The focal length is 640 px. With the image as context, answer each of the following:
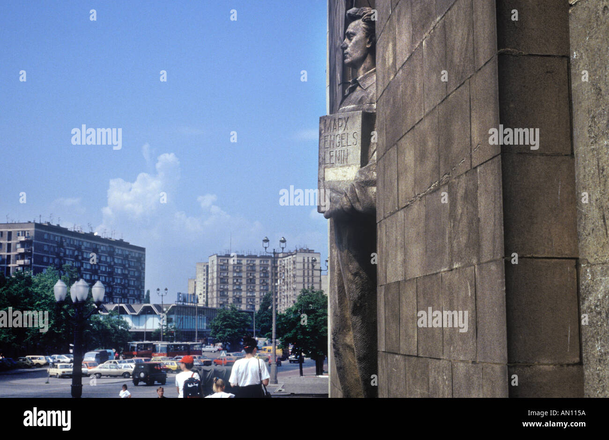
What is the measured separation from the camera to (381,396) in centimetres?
777

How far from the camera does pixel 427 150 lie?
638cm

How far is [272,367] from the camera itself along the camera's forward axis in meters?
33.5

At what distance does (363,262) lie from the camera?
10172 mm

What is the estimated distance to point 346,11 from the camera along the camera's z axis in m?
11.7

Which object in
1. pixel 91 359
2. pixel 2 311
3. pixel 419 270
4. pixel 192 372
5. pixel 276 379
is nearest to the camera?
pixel 419 270

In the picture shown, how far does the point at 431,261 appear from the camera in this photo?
6125mm

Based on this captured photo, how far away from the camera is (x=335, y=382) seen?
1244cm

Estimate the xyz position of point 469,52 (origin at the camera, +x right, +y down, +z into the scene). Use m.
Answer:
(1.39, -1.42, 5.42)

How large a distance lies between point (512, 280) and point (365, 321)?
566 cm

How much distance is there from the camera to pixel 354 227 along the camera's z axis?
10.0 metres

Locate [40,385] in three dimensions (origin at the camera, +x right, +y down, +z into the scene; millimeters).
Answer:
(-15761, 9870, 38312)

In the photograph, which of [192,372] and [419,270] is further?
[192,372]

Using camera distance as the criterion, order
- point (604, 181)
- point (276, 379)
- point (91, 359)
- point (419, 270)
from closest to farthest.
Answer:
point (604, 181) < point (419, 270) < point (276, 379) < point (91, 359)

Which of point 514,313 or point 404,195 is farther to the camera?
point 404,195

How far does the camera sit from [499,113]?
4812 millimetres

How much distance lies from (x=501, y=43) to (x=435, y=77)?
1.36m

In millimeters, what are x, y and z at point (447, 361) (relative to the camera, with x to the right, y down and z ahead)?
(1251, 1235, 5621)

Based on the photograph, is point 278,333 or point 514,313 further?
point 278,333

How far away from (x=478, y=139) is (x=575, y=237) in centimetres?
107

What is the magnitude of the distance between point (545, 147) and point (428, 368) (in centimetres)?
241

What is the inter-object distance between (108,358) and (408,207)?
2506 inches

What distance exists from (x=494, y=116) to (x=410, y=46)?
2.44 m
